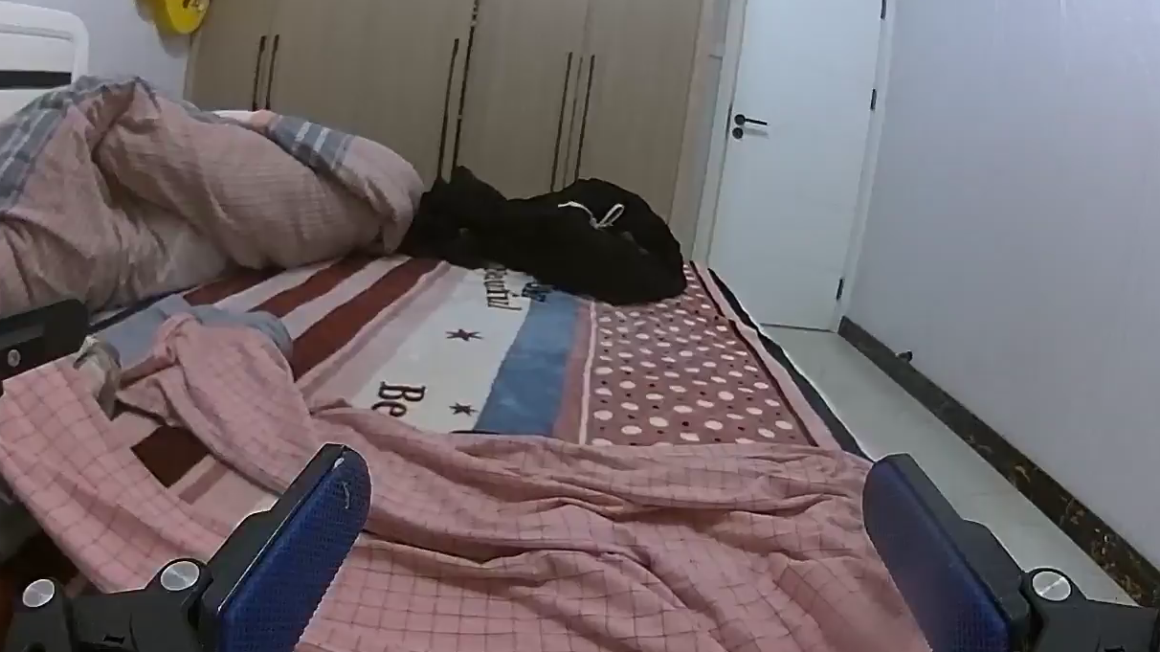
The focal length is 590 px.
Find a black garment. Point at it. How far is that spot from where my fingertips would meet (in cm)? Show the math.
Where the fingertips would meet: pixel (618, 447), depth ≈ 12.9 cm
Black garment: pixel (624, 257), depth ≈ 109.6 cm
Ahead = object depth - fingertip depth = 109.6 - 12.9 = 96.7 cm
Right of the fingertips ≈ 1.9 cm
Down from the fingertips ≈ -8.8 cm
Straight-line distance = sqrt(ahead^2 + right^2 + down^2) = sqrt(96.7^2 + 1.9^2 + (-8.8)^2) = 97.1 cm
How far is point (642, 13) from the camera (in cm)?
203.8
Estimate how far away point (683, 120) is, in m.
2.15
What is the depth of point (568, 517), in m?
0.38
